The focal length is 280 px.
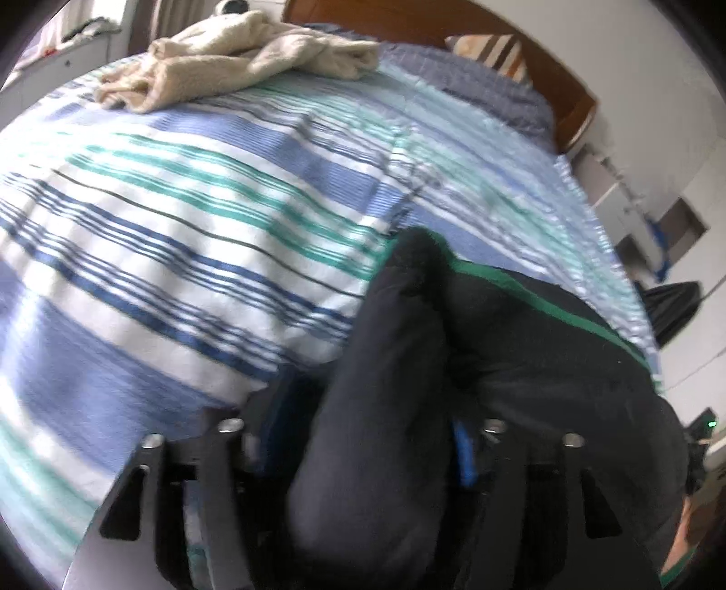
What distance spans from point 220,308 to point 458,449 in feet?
0.355

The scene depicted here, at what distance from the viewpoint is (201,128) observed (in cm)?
16.3

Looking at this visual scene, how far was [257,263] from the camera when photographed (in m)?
0.131

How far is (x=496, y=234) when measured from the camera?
0.911 ft

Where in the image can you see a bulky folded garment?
(522, 345)

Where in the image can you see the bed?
[191, 236]

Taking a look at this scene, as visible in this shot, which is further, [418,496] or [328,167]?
[328,167]

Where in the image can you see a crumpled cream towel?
(236, 59)

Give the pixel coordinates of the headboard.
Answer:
[563, 91]

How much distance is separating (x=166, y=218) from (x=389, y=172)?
0.635 ft

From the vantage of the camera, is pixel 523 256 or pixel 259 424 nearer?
pixel 259 424

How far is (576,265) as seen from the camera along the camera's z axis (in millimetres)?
356

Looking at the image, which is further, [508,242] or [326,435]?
[508,242]

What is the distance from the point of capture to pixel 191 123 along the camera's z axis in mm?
163

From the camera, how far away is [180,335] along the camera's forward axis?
98 millimetres

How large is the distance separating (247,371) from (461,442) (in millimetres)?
85

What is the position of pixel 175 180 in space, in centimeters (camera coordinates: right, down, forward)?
(-11.3, -7.3, 13.1)

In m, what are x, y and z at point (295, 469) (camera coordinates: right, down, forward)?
(-0.020, 0.053, 0.074)

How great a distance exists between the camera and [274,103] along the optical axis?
0.233 m

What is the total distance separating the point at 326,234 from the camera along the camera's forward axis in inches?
6.52
